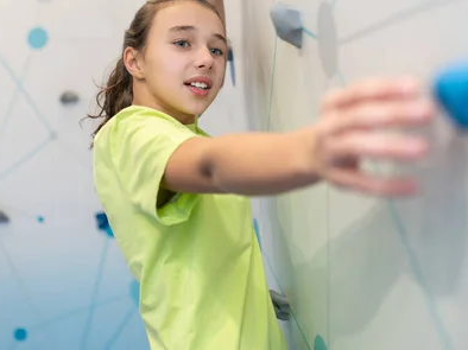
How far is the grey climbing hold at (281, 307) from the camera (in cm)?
90.7
